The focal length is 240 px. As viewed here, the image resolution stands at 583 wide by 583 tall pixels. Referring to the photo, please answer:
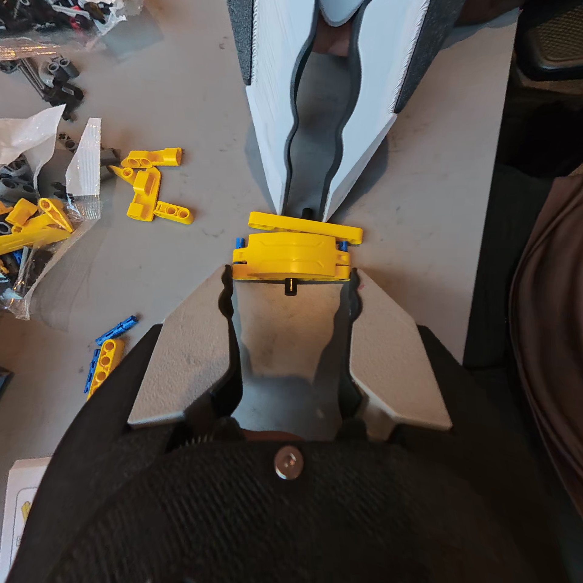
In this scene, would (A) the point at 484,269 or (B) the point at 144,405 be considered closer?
(B) the point at 144,405

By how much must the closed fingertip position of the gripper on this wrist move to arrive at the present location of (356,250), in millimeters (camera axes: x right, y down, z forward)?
(42, -11, 4)

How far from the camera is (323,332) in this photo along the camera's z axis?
0.482ft

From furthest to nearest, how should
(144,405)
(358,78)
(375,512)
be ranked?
(358,78)
(144,405)
(375,512)

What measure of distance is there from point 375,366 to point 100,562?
69 mm

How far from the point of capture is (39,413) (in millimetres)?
137

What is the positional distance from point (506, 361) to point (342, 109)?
267mm

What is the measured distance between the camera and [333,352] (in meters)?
0.145

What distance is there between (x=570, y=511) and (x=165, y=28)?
515mm

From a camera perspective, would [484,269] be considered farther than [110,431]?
Yes

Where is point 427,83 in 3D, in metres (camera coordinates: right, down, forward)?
(0.099, -0.152, 0.178)

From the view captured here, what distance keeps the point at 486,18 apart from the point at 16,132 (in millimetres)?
331

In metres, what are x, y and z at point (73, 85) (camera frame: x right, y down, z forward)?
(-0.157, -0.148, 0.176)

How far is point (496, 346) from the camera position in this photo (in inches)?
9.28

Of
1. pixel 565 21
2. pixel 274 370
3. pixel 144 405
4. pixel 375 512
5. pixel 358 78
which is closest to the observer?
pixel 375 512

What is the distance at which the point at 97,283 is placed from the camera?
15.1cm

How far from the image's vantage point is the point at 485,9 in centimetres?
18.1

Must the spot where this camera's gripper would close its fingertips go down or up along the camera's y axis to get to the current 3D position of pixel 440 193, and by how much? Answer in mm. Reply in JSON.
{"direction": "up", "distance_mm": 51}

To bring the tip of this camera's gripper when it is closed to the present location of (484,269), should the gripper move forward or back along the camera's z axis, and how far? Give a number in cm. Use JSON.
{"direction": "forward", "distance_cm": 9.6}

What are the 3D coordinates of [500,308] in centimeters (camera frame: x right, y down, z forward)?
(20.5, 1.7, 24.0)

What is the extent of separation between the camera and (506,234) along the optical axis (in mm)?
255

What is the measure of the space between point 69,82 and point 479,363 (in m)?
0.410

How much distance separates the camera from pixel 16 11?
0.576 ft

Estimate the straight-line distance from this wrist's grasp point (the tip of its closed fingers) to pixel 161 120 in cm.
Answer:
14.0

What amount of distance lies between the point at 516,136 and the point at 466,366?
0.518 m

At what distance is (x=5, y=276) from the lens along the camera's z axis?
0.439 feet

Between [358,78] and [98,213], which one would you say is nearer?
[358,78]
